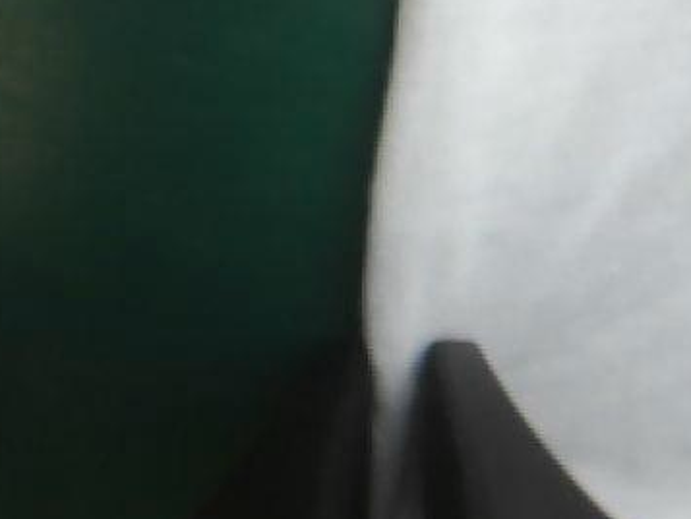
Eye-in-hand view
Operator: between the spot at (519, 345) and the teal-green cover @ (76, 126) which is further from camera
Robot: The spot at (519, 345)
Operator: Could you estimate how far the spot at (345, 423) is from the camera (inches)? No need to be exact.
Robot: ~4 in
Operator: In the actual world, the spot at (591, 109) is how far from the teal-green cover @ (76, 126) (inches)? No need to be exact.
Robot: ~2 in
